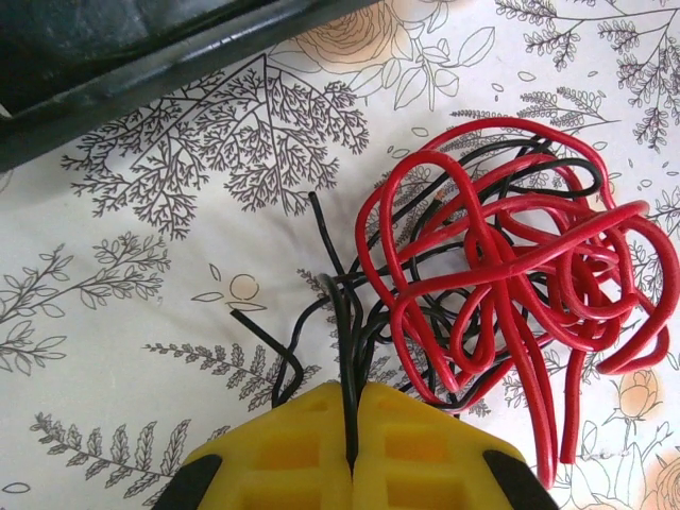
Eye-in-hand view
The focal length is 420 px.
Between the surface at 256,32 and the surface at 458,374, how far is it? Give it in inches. 3.7 in
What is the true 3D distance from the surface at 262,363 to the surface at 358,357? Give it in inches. 1.2 in
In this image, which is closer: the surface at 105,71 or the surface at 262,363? The surface at 105,71
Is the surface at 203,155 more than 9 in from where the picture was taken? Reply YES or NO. NO
